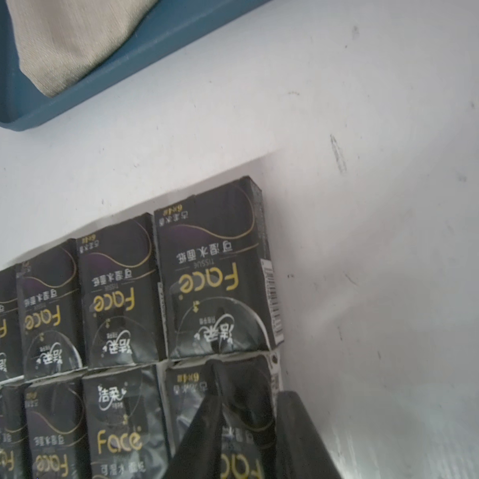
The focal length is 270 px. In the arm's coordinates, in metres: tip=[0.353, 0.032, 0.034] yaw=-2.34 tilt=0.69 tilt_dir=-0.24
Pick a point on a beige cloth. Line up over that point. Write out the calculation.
Beige cloth: pixel (67, 34)
Going straight down, the gripper lands at: (237, 401)
Offset right in the image: about -0.105 m
Offset up in the image: about 0.171 m
Image right, in the arm's axes = (cos(yaw), sin(yaw)) = (cos(-2.34), sin(-2.34)) = (-0.696, -0.718)
Image up, in the arm's axes = (-sin(yaw), cos(yaw)) = (0.718, -0.696)
Move = offset right * image right + offset up * image up = -0.105 * (-0.696, -0.718) + 0.171 * (0.718, -0.696) = (0.196, -0.044) m
New position = tip + move = (0.353, 0.032) + (0.196, -0.044) = (0.549, -0.012) m
Length of the move = sqrt(0.196^2 + (-0.044)^2) = 0.201 m
Lined up before moving (within 0.02 m)? 0.201 >= 0.02, so no
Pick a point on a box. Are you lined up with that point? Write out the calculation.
Box: pixel (222, 306)
Going straight down, the gripper lands at: (237, 401)
Offset right in the image: about -0.006 m
Offset up in the image: about 0.031 m
Image right, in the arm's axes = (cos(yaw), sin(yaw)) = (cos(-2.34), sin(-2.34)) = (-0.696, -0.718)
Image up, in the arm's axes = (-sin(yaw), cos(yaw)) = (0.718, -0.696)
Move = offset right * image right + offset up * image up = -0.006 * (-0.696, -0.718) + 0.031 * (0.718, -0.696) = (0.026, -0.017) m
New position = tip + move = (0.353, 0.032) + (0.026, -0.017) = (0.379, 0.015) m
Length of the move = sqrt(0.026^2 + (-0.017)^2) = 0.031 m
Lined up (within 0.02 m)? 0.031 >= 0.02, so no
